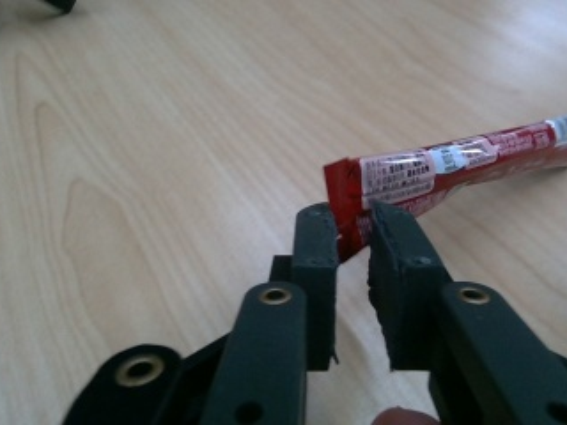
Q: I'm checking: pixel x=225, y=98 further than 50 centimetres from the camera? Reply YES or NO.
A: NO.
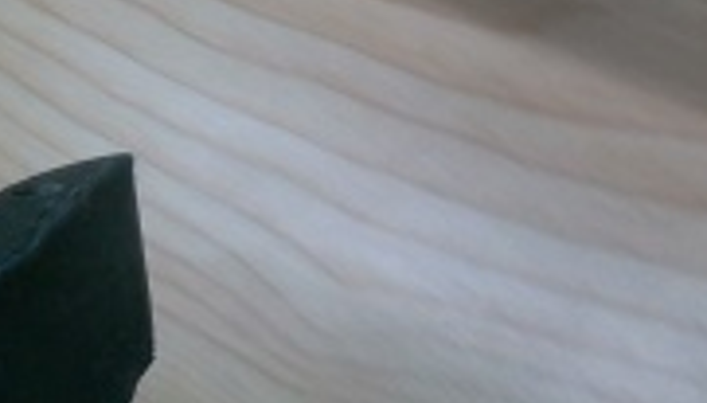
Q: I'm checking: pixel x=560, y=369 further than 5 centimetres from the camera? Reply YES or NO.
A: YES.
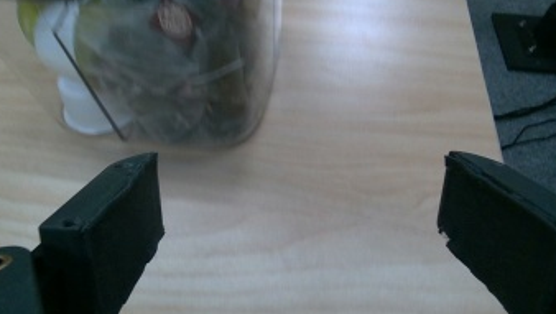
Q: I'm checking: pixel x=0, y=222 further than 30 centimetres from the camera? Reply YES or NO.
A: NO.
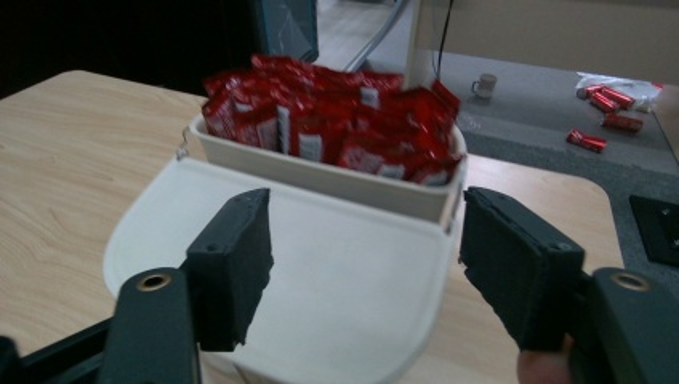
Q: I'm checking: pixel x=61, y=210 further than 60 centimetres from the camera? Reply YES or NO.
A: NO.
